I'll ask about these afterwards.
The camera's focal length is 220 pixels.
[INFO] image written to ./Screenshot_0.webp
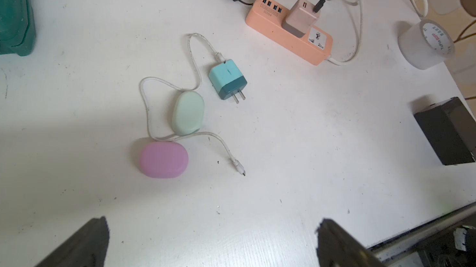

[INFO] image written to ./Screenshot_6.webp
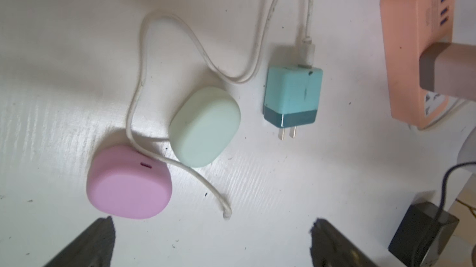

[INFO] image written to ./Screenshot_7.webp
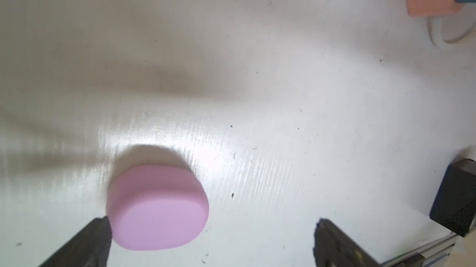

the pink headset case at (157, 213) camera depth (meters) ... 0.113
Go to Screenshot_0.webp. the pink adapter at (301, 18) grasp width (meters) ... 0.042
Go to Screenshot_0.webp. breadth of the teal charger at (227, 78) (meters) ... 0.045
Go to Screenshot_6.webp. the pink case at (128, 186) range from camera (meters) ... 0.142
